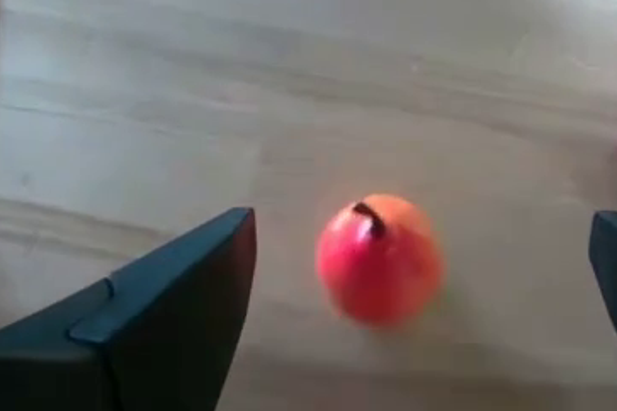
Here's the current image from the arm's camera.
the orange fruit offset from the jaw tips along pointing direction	1.4 centimeters
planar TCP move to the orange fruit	left by 0.9 centimeters; down by 1.5 centimeters
